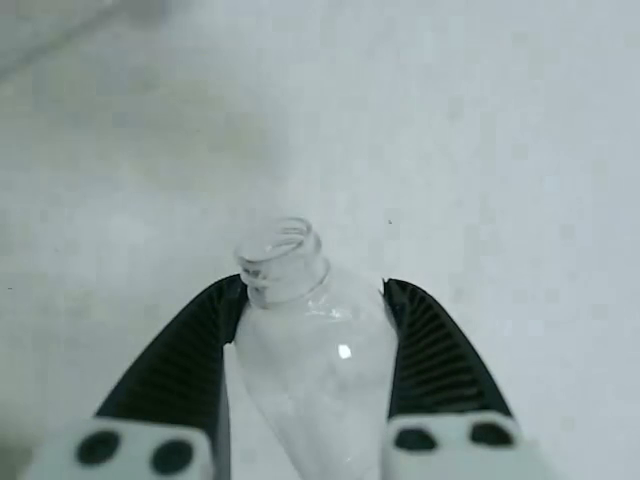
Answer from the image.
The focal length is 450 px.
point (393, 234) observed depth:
19.7 centimetres
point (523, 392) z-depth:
22.3 centimetres
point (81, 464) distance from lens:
6.8 centimetres
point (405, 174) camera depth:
19.1 centimetres
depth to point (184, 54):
17.3 centimetres
